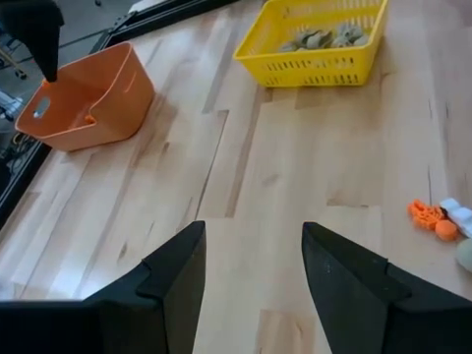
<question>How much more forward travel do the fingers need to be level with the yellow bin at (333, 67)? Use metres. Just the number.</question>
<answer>0.243</answer>
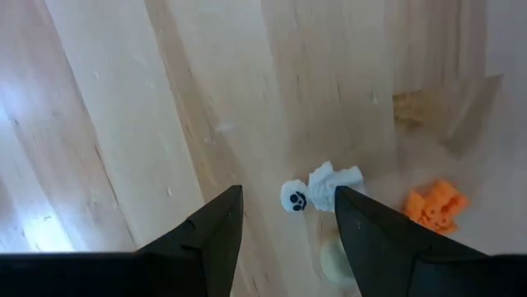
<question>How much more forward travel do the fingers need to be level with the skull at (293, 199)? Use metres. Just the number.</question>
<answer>0.011</answer>
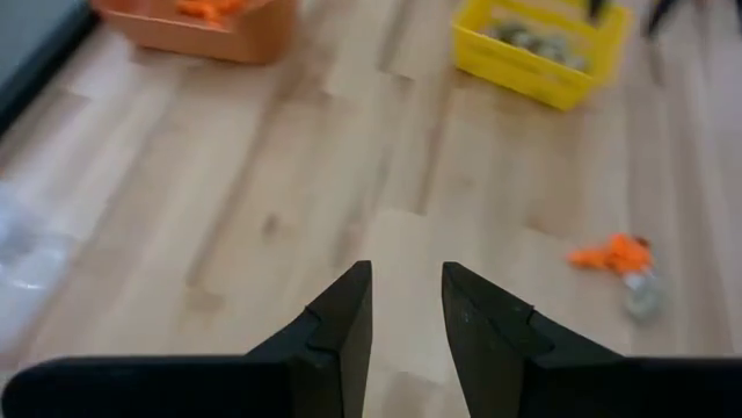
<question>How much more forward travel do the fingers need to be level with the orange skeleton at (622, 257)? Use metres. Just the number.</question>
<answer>0.179</answer>
